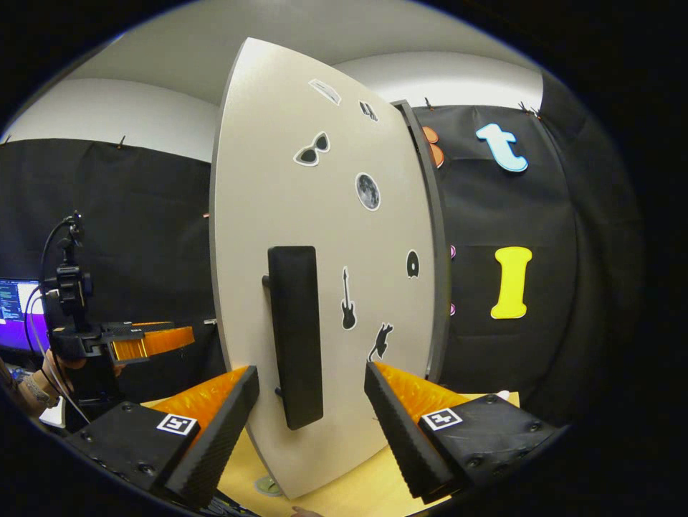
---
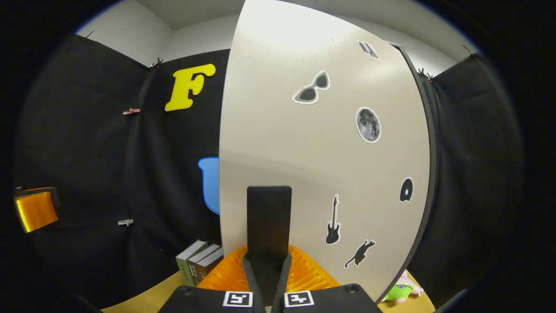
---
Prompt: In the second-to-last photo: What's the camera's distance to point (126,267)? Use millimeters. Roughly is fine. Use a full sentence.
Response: Point (126,267) has a depth from the camera of 818 millimeters.

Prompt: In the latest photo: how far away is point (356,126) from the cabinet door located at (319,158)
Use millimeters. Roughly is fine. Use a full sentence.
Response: The cabinet door located at (319,158) and point (356,126) are 54 millimeters apart.

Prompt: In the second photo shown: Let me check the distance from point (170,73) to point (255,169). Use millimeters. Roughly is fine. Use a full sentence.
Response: As the crow flies, point (170,73) to point (255,169) is 1033 millimeters.

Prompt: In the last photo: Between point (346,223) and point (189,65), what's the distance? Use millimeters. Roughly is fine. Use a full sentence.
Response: The 3D distance between point (346,223) and point (189,65) comes to 1057 millimeters.

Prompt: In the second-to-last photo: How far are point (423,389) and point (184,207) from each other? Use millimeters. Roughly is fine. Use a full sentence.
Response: In the real scene, point (423,389) and point (184,207) are separated by 1385 millimeters, point to point.

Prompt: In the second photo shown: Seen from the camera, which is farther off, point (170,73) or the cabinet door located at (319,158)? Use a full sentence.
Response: Out of point (170,73) and the cabinet door located at (319,158), the one further from the camera is point (170,73).

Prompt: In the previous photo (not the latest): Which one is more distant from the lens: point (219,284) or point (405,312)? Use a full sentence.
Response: Measured from the camera, the farther of point (219,284) and point (405,312) is point (405,312).

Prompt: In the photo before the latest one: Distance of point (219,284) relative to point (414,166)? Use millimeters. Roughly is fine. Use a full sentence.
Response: As the crow flies, point (414,166) to point (219,284) is 360 millimeters.

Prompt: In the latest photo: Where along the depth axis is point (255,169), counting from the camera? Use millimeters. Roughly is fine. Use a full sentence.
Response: Point (255,169) appears at a camera distance of 143 millimeters.

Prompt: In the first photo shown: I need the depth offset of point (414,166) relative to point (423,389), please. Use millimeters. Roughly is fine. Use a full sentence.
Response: The front-to-back separation from point (423,389) back to point (414,166) is 250 millimeters.

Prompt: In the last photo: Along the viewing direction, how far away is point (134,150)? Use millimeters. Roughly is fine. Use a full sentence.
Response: The depth at point (134,150) is 678 millimeters.

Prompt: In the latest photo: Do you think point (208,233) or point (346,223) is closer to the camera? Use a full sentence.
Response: Weighing point (208,233) against point (346,223) for camera distance, the nearer is point (346,223).

